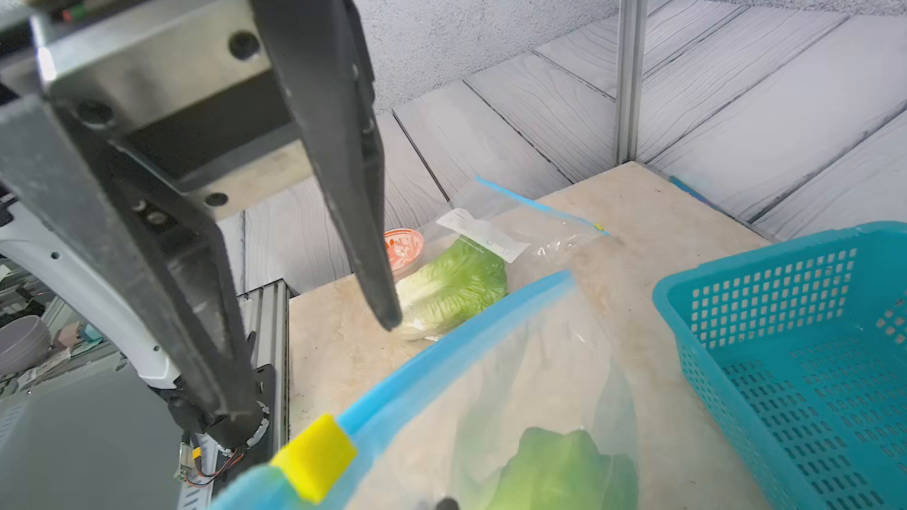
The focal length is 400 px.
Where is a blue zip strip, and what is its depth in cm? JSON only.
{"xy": [480, 179], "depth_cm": 69.9}
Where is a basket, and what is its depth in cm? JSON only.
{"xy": [848, 335], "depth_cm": 41.3}
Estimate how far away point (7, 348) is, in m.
0.70
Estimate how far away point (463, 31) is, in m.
0.60
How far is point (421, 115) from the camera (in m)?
0.65
